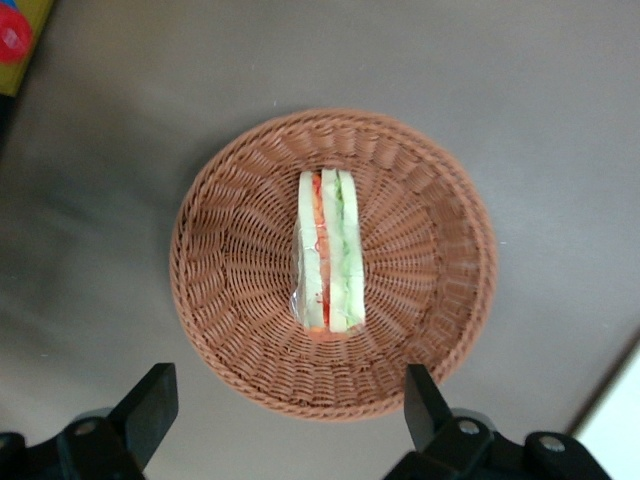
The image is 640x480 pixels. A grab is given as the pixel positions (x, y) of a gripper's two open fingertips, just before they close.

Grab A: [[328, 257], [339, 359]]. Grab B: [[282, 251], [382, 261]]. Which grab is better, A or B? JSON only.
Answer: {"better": "B", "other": "slips"}

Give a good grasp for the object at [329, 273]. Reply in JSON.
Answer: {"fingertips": [[280, 245], [383, 274]]}

